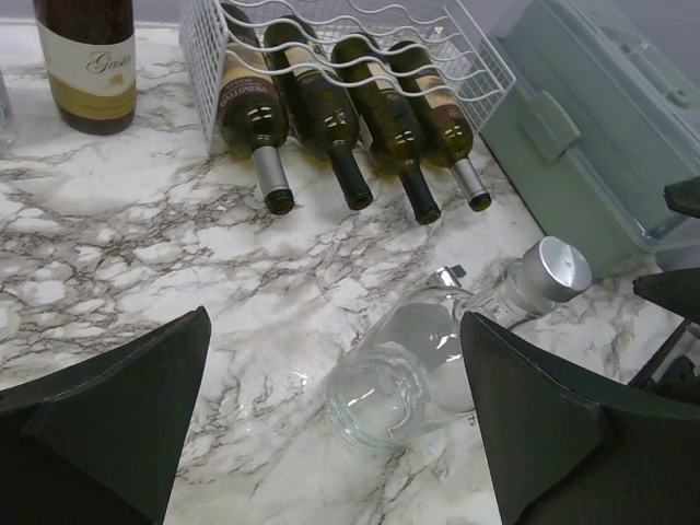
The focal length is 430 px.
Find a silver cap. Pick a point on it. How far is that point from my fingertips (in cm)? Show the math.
Where the fingertips would meet: at (334, 322), depth: about 14.9 cm
Silver cap: at (555, 270), depth: about 20.5 cm
Ahead = object depth - fingertip depth = 20.5 - 14.9 = 5.6 cm
Right of the fingertips: about 10.4 cm
Down from the fingertips: about -1.7 cm
Straight-line distance = sqrt(ahead^2 + right^2 + down^2) = sqrt(5.6^2 + 10.4^2 + (-1.7)^2) = 11.9 cm
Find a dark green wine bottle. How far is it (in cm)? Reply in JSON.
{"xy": [389, 128], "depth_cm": 52.6}
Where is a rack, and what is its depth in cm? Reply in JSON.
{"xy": [441, 26], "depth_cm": 65.0}
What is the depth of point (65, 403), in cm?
7.5
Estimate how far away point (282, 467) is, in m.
0.338
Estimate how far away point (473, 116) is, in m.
0.612
